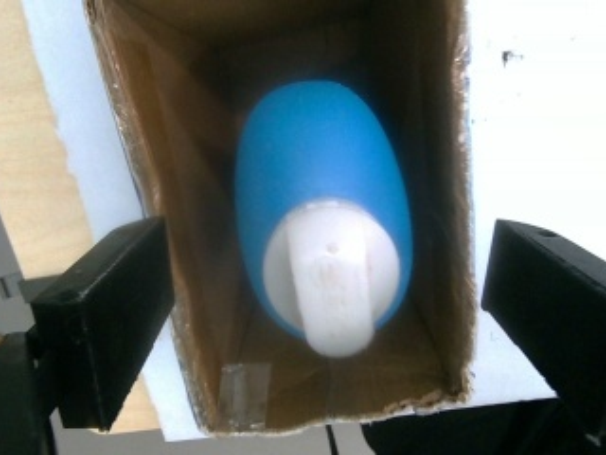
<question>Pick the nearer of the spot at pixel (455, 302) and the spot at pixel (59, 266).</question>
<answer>spot at pixel (455, 302)</answer>
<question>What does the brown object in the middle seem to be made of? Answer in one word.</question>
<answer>Cardboard</answer>
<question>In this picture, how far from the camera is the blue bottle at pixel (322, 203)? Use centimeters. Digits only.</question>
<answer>9.4</answer>
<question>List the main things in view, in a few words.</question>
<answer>Pump bottle, open box, black gripper fingers</answer>
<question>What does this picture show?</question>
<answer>A blue bottle with a white pump top sits inside an open cardboard box, with black gripper fingers on either side.</answer>
